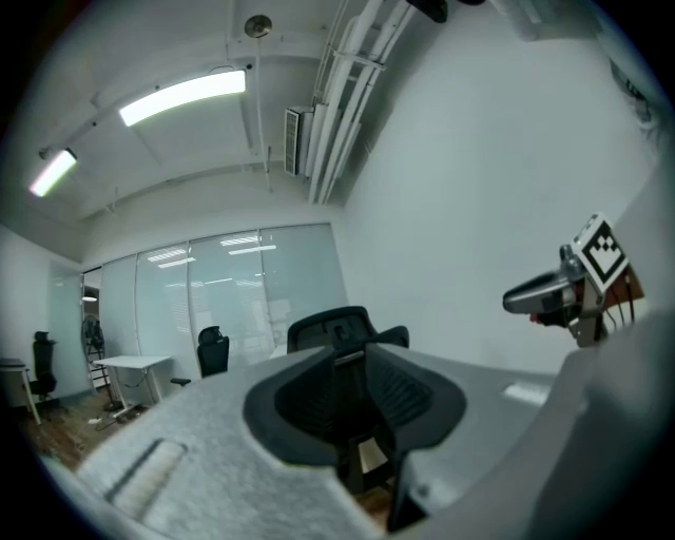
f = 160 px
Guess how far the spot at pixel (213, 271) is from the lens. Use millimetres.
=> Close to 2256 mm.
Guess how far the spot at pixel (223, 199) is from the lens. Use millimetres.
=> Close to 2548 mm.
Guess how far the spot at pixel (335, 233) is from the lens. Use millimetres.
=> Close to 3155 mm.
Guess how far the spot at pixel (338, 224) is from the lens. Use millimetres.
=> Close to 3232 mm.
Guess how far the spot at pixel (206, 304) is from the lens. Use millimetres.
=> Close to 2100 mm.
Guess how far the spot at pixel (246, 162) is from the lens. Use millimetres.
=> Close to 2450 mm.
